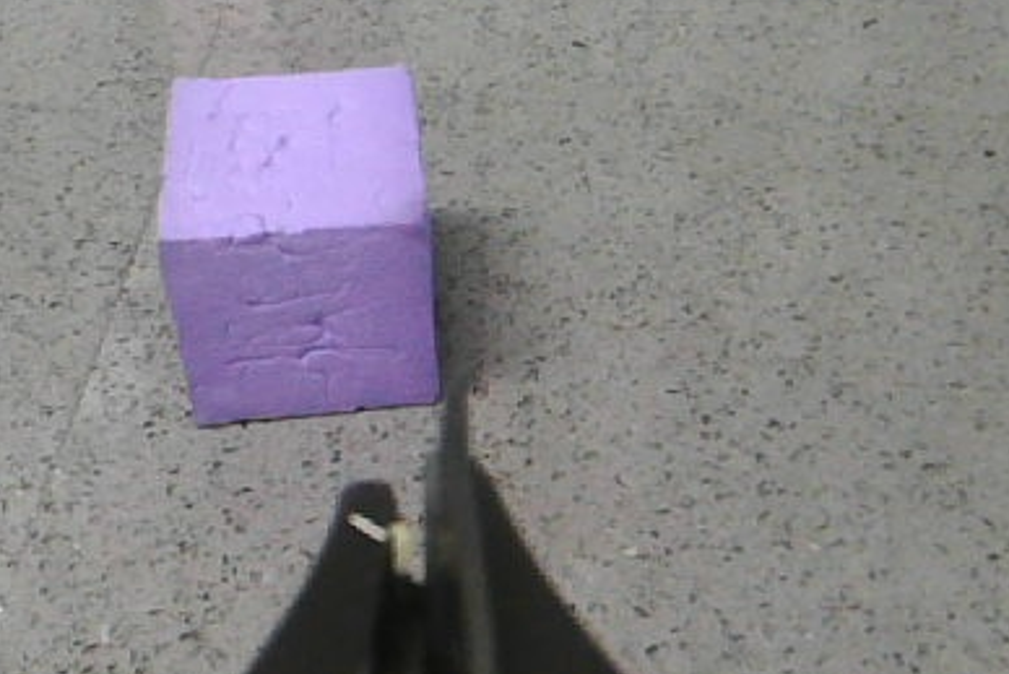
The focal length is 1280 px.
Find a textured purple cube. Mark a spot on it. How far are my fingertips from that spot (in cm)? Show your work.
Where the fingertips would meet: at (429, 576), depth ~ 11.7 cm
Textured purple cube: at (292, 222), depth ~ 27.0 cm
Forward = object depth - fingertip depth = 27.0 - 11.7 = 15.3 cm
Right of the fingertips ~ -2.5 cm
Down from the fingertips ~ -3.2 cm
Straight-line distance = sqrt(forward**2 + right**2 + down**2) = sqrt(15.3**2 + (-2.5)**2 + (-3.2)**2) = 15.8 cm
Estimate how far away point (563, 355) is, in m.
0.316
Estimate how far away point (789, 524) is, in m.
0.275
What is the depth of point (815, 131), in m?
0.377
